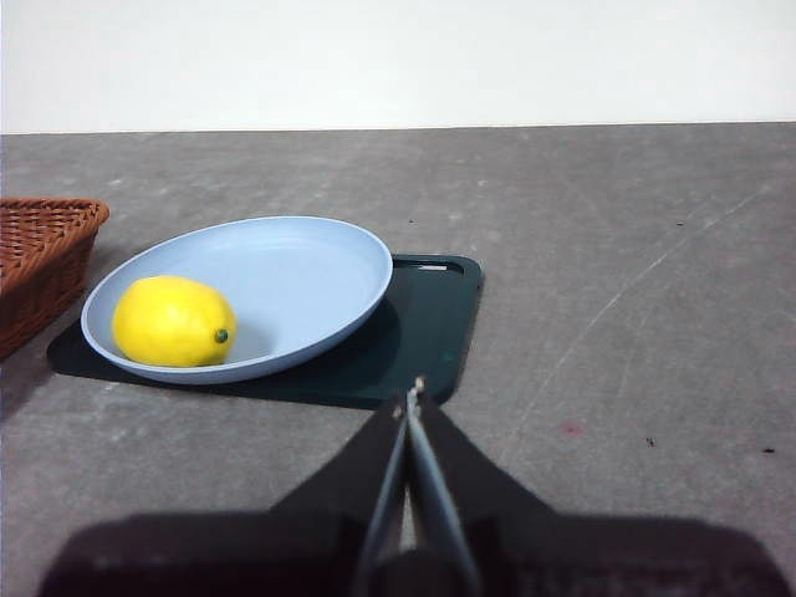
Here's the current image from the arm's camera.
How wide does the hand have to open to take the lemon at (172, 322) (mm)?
Approximately 66 millimeters.

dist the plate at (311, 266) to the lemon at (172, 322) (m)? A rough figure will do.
Best guess: 0.14 meters.

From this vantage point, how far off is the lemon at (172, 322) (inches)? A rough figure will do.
Its depth is about 12 inches.

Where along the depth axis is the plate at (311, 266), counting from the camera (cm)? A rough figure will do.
It's 42 centimeters away.

